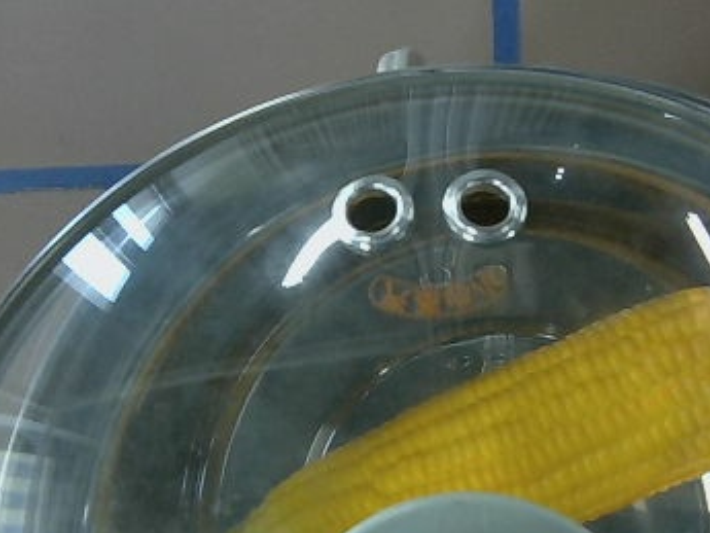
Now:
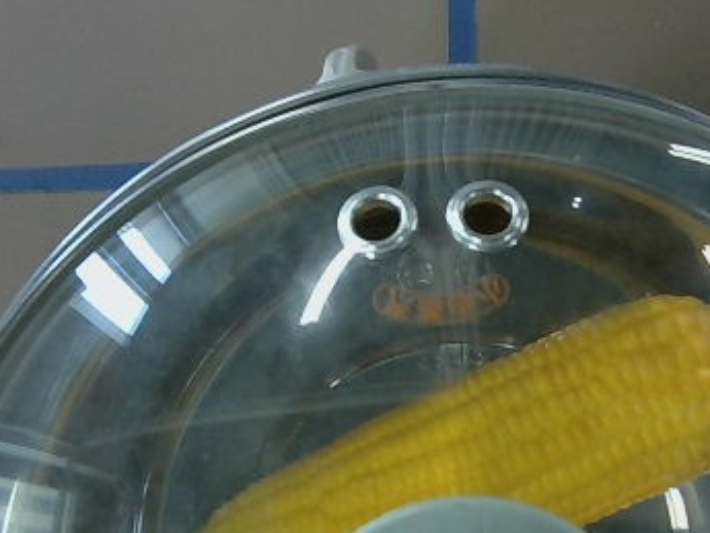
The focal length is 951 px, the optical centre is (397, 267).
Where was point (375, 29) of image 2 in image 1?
[425, 33]
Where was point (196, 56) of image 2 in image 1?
[250, 58]
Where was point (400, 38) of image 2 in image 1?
[447, 40]
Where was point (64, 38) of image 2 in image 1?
[124, 41]
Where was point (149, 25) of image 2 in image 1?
[205, 29]
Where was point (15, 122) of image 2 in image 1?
[77, 121]
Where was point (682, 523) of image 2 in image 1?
out of view
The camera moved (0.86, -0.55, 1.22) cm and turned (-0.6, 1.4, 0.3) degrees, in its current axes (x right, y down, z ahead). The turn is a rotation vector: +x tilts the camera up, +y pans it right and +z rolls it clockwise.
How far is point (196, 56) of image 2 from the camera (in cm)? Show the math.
Same point in image 1: (250, 58)
Lens distortion: small
Without the rotation = (250, 58) rotated by (0.6, -1.4, -0.3) degrees = (225, 47)
Parallax in x = 225 - 196 = 29 px
Pixels from centre = 225 - 397 = -172 px
Depth = (focal length * move right - pixels from centre * move ahead) / parallax = (951 * 0.86 - (-172) * 1.22) / 29 = (817.86 - (-209.84)) / 29 = 1027.7 / 29 = 35.4 cm
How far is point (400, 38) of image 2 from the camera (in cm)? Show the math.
Same point in image 1: (447, 40)
Lens distortion: small
Without the rotation = (447, 40) rotated by (0.6, -1.4, -0.3) degrees = (423, 29)
Parallax in x = 423 - 400 = 23 px
Pixels from centre = 423 - 397 = 26 px
Depth = (focal length * move right - pixels from centre * move ahead) / parallax = (951 * 0.86 - 26 * 1.22) / 23 = (817.86 - 31.72) / 23 = 786.14 / 23 = 34.2 cm
